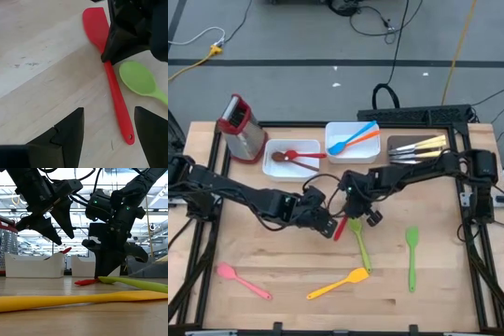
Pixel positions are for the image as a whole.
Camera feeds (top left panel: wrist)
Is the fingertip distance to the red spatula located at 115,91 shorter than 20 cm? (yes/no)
Yes

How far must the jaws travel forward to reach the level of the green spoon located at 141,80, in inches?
4.2 in in the pointing direction.

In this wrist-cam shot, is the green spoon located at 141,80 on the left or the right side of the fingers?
It's right for the green spoon located at 141,80.

